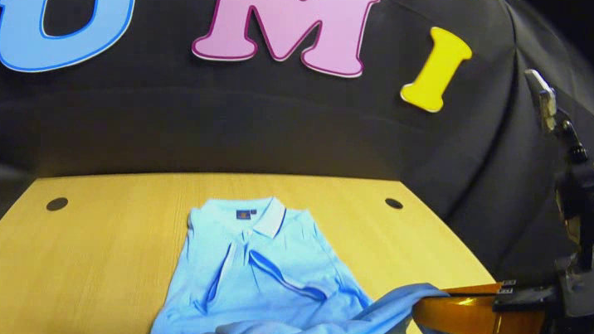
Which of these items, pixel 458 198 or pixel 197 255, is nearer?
pixel 197 255

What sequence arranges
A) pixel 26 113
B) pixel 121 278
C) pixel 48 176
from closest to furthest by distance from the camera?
1. pixel 121 278
2. pixel 26 113
3. pixel 48 176

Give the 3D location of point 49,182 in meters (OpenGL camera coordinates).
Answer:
(-0.627, -0.001, -0.466)

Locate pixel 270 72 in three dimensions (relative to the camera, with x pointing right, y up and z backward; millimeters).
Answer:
(-42, 213, -492)

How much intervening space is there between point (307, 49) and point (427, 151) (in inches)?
19.42

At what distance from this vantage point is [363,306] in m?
0.32

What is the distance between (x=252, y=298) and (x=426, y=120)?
66.5cm

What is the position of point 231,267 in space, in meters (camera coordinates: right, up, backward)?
(-0.094, -0.168, -0.357)

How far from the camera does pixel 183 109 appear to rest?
48.8 cm

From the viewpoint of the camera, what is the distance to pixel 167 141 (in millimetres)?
524

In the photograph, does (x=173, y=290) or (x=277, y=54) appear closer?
(x=173, y=290)

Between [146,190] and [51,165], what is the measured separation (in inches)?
10.82

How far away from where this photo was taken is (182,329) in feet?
0.78

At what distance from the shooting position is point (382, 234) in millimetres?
531

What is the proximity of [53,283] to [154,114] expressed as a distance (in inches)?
15.80

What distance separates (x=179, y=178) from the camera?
1.927ft

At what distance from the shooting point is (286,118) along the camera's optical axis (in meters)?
0.57

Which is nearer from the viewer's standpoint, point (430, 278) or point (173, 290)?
point (173, 290)

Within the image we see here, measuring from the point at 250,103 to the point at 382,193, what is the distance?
443 millimetres

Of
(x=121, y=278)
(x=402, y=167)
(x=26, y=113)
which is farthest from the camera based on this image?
(x=402, y=167)

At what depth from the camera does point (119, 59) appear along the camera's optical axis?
36.9cm

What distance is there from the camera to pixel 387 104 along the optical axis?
61.1 cm

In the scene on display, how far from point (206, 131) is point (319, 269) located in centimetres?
38.4
